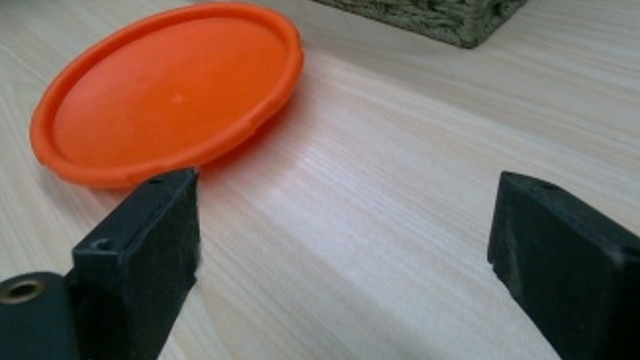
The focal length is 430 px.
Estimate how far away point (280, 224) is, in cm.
17.7
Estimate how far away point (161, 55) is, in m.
0.265
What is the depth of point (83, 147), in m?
0.217
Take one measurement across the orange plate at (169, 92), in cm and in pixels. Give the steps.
Real span ≈ 14.4 cm
Edges: (29, 136), (300, 51)
Span in pixels = √((300 - 29)² + (136 - 51)²) = 284 px
